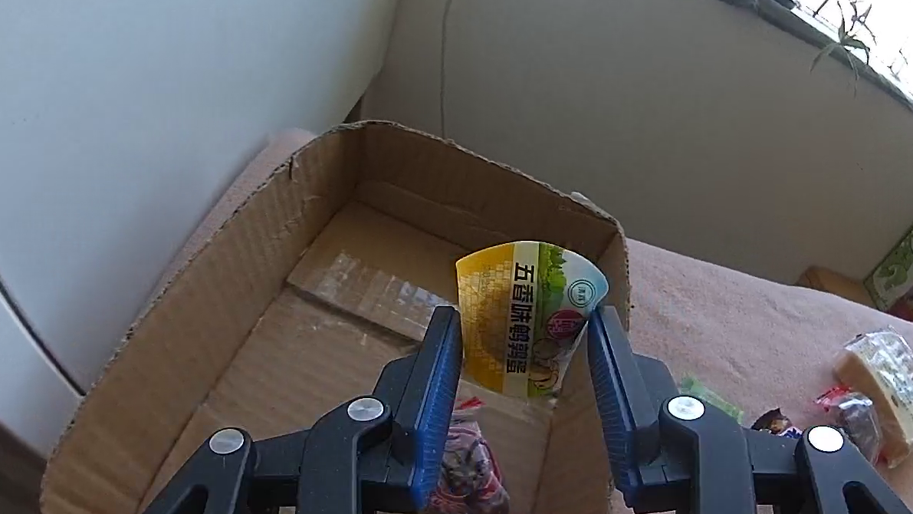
<question>How far should the jaws open to grab the yellow packet at (x=527, y=299)?</question>
<answer>I'd put it at 32 mm.</answer>
<question>What distance is the pink cloth at (x=757, y=341) from the camera at?</question>
<answer>It's about 316 mm away.</answer>
